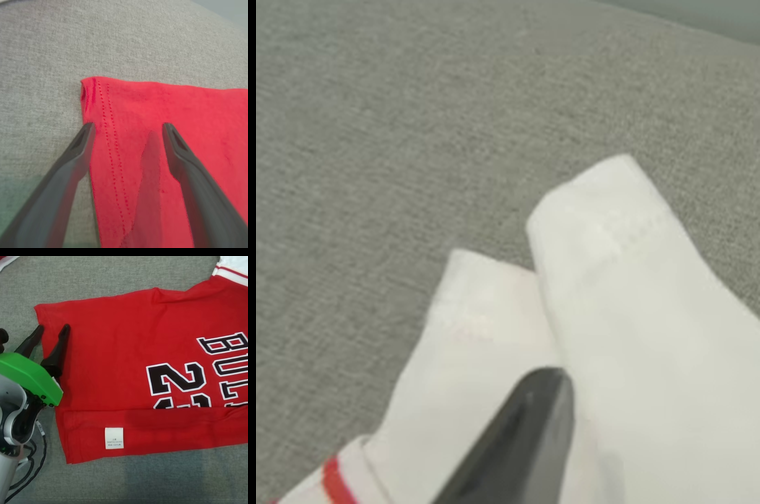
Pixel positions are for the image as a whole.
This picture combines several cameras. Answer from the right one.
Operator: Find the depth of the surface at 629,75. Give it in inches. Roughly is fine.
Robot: Approx. 10 in.
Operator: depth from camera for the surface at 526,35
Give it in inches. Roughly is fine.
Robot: Approx. 10 in.
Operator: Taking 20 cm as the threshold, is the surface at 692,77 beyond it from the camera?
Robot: Yes.
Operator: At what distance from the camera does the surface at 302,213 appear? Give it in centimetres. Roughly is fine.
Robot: Approx. 22 cm.
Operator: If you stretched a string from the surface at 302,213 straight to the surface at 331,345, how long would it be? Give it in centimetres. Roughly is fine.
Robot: Approx. 4 cm.
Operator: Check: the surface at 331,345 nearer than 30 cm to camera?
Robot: Yes.
